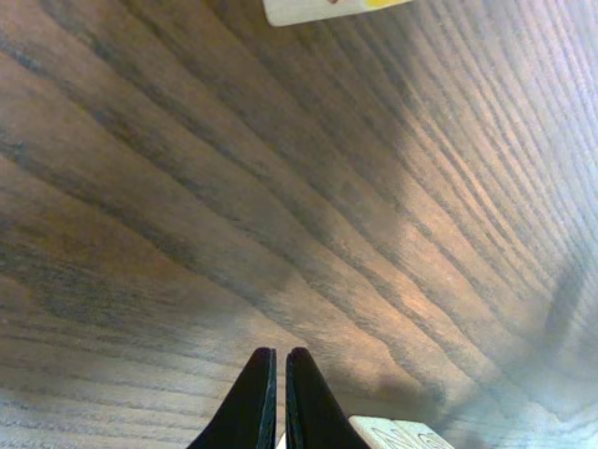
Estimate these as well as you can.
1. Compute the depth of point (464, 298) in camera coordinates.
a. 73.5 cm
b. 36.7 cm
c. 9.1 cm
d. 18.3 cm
d
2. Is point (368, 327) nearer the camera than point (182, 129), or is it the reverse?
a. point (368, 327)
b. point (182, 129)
b
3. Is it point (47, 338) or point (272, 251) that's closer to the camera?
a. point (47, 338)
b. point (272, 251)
a
